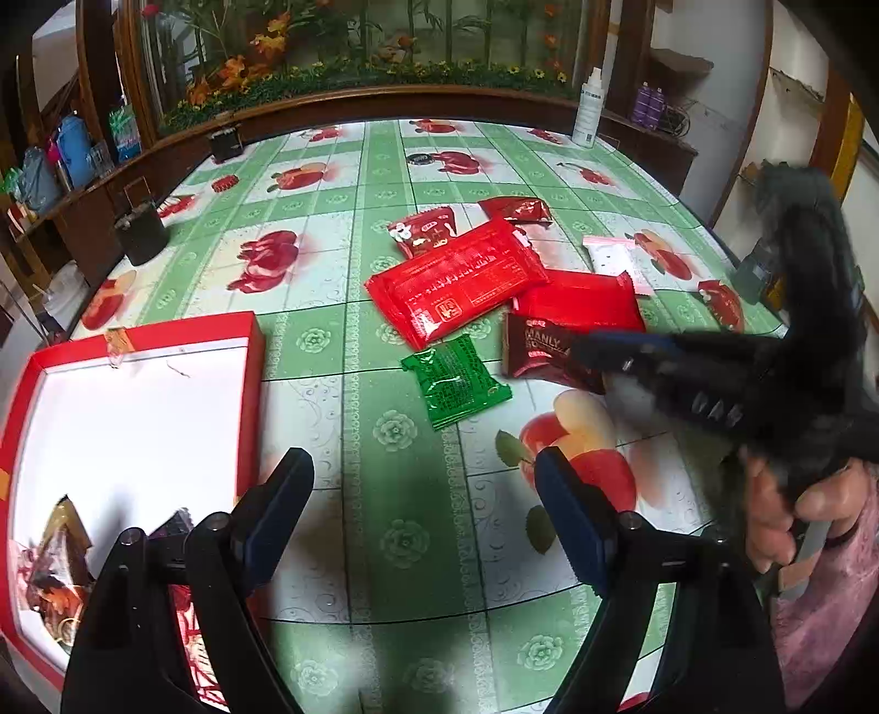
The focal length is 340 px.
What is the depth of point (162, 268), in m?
0.26
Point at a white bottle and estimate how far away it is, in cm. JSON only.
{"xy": [588, 107], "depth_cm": 44.0}
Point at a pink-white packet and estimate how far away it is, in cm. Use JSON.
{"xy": [613, 261], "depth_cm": 24.7}
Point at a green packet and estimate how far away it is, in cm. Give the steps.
Location: (454, 379)
Opposite edges: (438, 343), (474, 414)
Span in the image = sqrt((474 - 438)**2 + (414 - 343)**2) = 80 px
True span ~ 4.3 cm
Depth = focal length * true span / span in the image = 340 * 4.3 / 80 = 18.3 cm
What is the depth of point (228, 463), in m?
0.15
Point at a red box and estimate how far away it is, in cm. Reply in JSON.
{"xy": [250, 374], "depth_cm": 16.7}
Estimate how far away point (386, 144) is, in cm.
43.3
